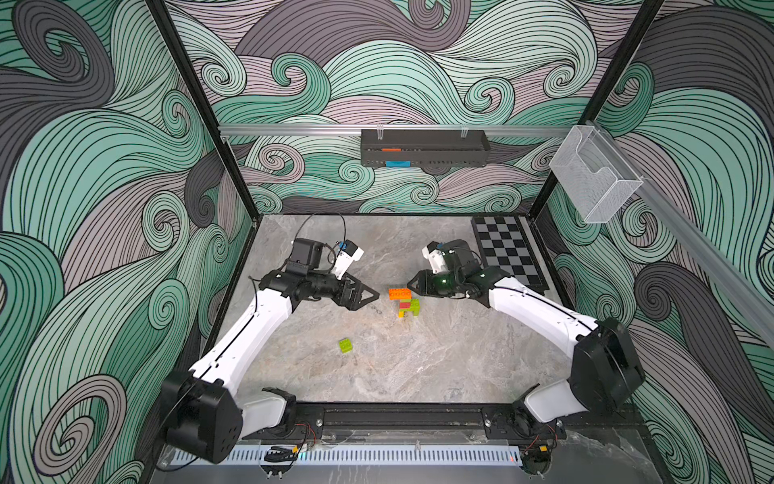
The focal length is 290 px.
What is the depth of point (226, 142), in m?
1.007
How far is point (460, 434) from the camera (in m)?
0.731
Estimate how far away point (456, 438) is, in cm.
73.0
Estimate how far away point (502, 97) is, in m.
0.909
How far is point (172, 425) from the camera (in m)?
0.406
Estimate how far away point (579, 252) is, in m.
0.998
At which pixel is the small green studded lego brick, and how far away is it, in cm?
(345, 346), 87.1 cm
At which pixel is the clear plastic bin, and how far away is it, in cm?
(592, 174), 80.6 cm
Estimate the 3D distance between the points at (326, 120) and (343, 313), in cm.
63.0
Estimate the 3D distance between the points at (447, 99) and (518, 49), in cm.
22.1
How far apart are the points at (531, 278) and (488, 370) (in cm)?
34.9
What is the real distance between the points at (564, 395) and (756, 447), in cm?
36.8
